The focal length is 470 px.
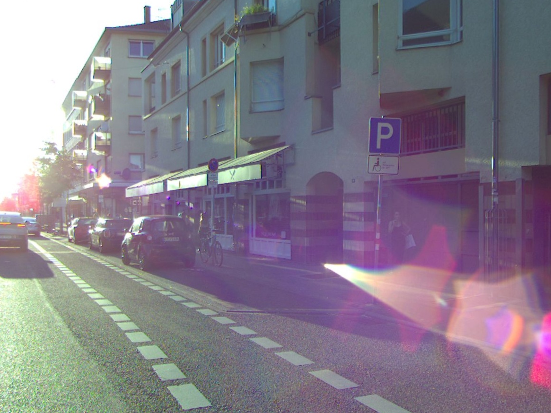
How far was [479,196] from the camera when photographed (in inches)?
376

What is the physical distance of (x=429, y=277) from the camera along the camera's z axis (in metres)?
10.9

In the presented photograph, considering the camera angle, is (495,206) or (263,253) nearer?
(495,206)

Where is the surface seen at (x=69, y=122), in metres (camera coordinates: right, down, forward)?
(-26.83, -10.55, 57.91)

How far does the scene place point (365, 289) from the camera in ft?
31.6

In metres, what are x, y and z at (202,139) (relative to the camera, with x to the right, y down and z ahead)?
(-3.37, -2.94, 20.99)

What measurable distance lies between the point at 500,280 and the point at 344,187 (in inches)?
185

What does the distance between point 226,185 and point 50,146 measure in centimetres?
2332

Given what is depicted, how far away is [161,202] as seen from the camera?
85.2 feet

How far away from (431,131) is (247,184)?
6.66 m

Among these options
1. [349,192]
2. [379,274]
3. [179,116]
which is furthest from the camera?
[179,116]

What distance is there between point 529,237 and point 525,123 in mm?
1997

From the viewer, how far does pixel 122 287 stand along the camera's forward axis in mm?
9395

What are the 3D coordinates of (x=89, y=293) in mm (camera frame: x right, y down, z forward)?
(-3617, 1618, 8635)

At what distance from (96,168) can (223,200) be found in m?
28.1

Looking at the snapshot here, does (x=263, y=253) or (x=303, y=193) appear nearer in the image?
(x=303, y=193)

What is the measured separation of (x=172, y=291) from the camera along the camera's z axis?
9110mm

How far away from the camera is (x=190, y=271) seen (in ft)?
39.4

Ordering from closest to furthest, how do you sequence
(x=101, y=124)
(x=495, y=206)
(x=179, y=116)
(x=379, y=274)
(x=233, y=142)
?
(x=495, y=206)
(x=379, y=274)
(x=233, y=142)
(x=179, y=116)
(x=101, y=124)

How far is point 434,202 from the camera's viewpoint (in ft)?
40.3

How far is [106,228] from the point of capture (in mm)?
18709

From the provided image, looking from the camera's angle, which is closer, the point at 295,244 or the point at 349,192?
the point at 349,192

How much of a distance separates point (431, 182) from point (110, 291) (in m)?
8.20
